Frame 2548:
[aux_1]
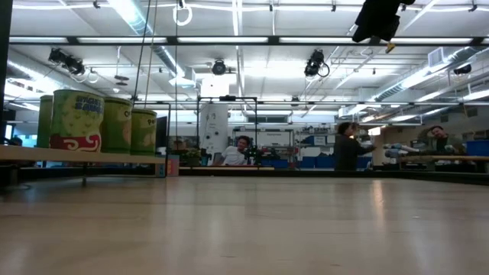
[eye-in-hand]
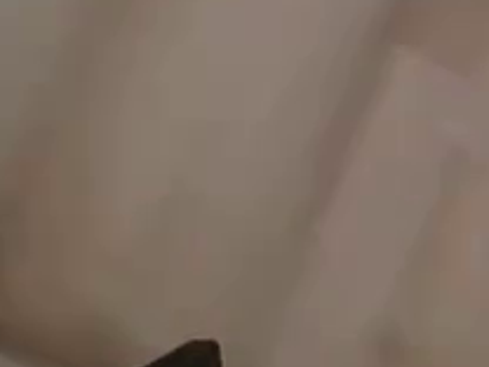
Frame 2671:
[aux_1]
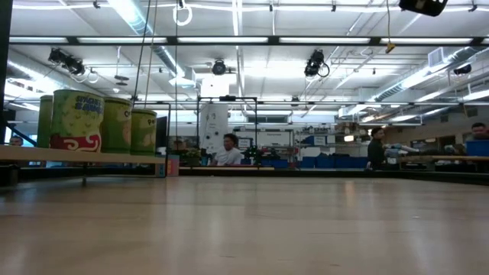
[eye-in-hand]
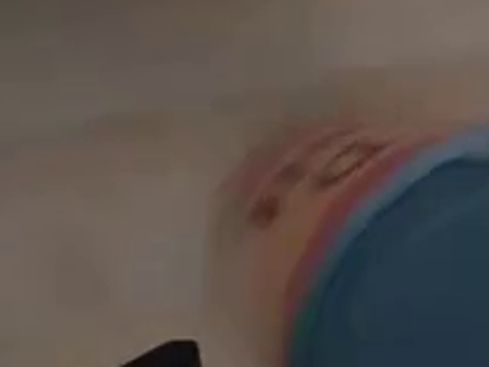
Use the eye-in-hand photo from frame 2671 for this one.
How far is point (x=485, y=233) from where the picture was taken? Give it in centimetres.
10.5
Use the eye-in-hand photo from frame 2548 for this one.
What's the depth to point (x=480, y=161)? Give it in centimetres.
39.2
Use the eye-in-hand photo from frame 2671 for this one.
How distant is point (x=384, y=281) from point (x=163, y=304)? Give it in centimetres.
10.6
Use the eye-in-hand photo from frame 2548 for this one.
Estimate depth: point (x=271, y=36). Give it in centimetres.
38.2
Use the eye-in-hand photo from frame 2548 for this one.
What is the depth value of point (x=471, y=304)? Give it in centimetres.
38.7
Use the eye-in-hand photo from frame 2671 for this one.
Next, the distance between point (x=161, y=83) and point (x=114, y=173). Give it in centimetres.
2.6
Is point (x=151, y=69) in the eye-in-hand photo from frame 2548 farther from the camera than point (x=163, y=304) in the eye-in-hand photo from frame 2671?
yes
